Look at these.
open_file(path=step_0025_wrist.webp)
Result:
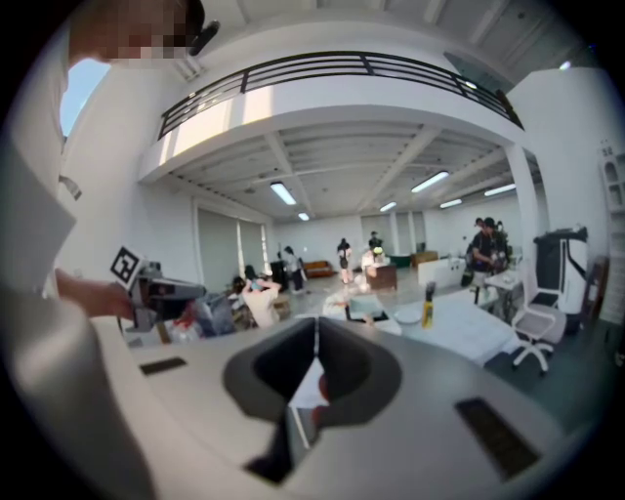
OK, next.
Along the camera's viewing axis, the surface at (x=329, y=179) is 3.1 m out.
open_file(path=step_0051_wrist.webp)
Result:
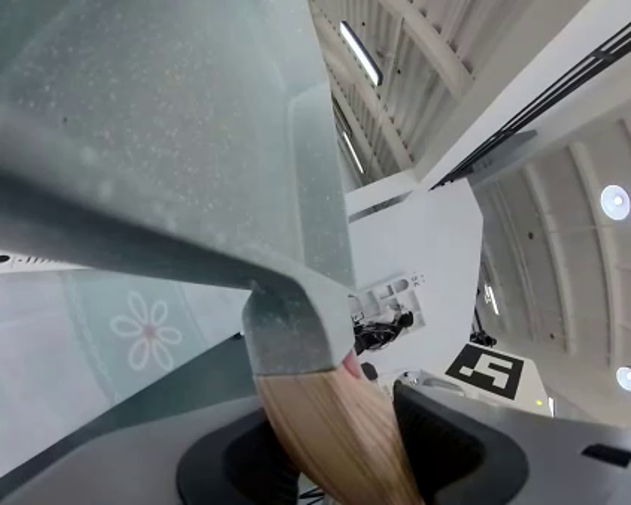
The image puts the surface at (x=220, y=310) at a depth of 0.6 m.
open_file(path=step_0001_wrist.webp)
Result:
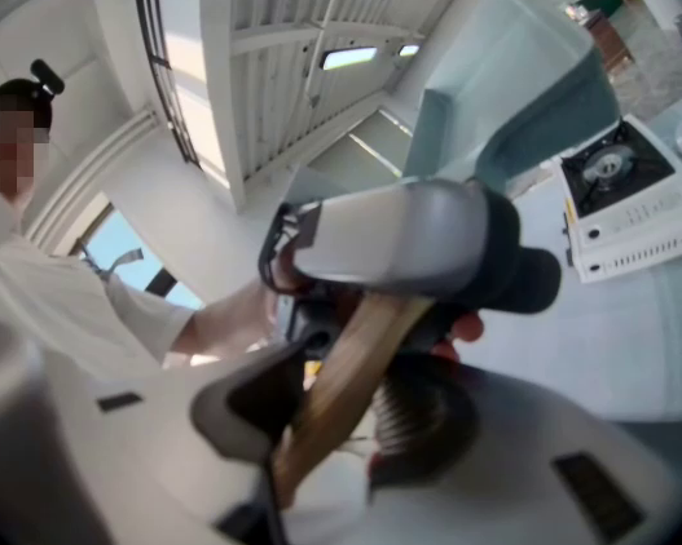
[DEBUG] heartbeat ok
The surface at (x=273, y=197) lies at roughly 2.7 m from the camera.
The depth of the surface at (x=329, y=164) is 3.3 m.
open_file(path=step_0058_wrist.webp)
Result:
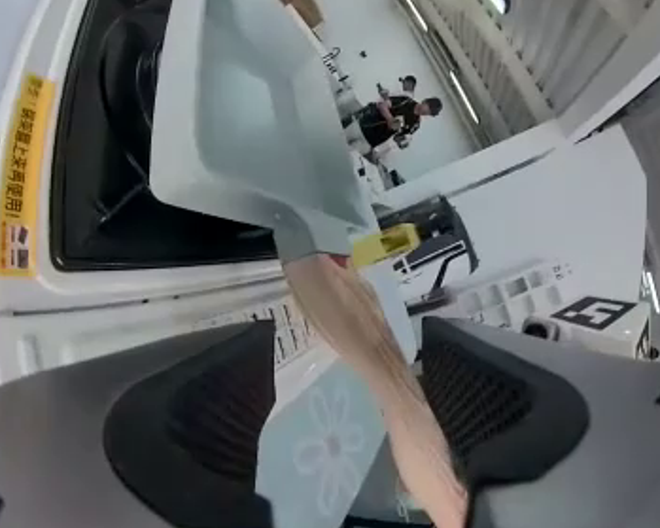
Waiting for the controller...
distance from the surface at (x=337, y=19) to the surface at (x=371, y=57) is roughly 1.2 m
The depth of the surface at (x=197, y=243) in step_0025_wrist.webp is 2.4 m.
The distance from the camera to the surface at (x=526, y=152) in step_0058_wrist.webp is 2.2 m.
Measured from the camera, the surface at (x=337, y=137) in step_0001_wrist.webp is 3.4 m away.
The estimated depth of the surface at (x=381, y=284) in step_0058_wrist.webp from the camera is 0.7 m.
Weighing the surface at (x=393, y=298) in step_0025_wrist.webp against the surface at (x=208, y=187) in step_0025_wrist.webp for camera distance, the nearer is the surface at (x=208, y=187) in step_0025_wrist.webp.
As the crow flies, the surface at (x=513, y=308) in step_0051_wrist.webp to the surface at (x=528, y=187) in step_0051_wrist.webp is 4.6 m.
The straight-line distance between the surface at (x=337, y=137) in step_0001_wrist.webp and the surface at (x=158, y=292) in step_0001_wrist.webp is 4.1 m.
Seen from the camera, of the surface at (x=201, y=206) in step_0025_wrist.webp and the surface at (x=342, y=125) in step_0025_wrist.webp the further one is the surface at (x=201, y=206) in step_0025_wrist.webp.
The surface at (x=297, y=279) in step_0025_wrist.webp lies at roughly 4.2 m from the camera.
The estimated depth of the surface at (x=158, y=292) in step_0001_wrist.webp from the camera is 2.0 m.
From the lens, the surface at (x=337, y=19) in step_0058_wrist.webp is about 4.3 m away.
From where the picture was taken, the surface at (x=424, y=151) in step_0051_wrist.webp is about 2.8 m away.
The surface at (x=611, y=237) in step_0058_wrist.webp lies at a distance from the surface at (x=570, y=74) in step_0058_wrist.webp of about 2.2 m.
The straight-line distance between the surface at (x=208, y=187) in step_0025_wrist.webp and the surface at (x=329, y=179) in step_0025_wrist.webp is 2.6 m.
